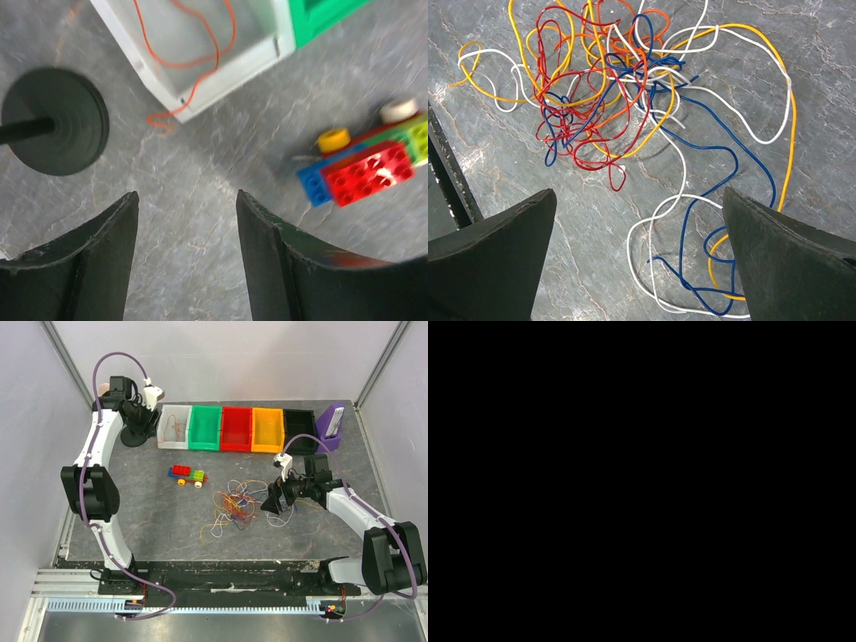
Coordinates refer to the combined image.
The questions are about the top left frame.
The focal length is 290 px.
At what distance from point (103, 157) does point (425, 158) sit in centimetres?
30.8

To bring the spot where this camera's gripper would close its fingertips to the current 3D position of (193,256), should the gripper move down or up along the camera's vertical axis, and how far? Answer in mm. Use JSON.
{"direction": "down", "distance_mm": 93}

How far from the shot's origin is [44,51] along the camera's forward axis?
0.284 meters

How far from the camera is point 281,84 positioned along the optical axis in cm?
29.2

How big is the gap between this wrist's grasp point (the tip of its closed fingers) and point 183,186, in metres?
0.170

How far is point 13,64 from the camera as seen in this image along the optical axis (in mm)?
286

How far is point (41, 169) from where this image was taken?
29.9cm

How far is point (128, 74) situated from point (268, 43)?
14.2 centimetres

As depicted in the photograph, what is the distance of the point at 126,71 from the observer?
0.289m

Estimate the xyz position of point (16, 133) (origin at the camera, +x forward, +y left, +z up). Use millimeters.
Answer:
(230, 167, 23)

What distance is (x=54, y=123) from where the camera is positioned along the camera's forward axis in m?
0.282

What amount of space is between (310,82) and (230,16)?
0.101 metres

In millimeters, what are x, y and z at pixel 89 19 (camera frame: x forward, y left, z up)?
(277, 125, 141)

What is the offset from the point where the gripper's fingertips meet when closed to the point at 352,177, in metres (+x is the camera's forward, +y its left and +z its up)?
(0.096, -0.127, 0.006)

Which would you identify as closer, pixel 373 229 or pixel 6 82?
pixel 6 82

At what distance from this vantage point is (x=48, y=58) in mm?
285

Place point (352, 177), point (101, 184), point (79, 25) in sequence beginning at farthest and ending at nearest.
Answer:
point (101, 184) > point (79, 25) > point (352, 177)

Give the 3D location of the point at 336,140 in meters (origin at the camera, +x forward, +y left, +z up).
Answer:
(0.280, -0.114, 0.019)

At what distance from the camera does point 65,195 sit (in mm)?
320

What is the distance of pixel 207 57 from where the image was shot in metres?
0.284

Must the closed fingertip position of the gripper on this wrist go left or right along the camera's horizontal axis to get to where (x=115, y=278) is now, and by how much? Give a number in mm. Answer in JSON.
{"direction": "left", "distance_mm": 20}

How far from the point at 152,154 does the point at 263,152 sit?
0.386ft

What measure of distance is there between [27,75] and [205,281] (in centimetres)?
29.9

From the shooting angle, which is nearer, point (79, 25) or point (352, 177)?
point (352, 177)

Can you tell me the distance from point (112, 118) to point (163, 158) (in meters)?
0.069

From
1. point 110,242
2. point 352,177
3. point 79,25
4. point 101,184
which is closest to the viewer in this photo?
point 110,242
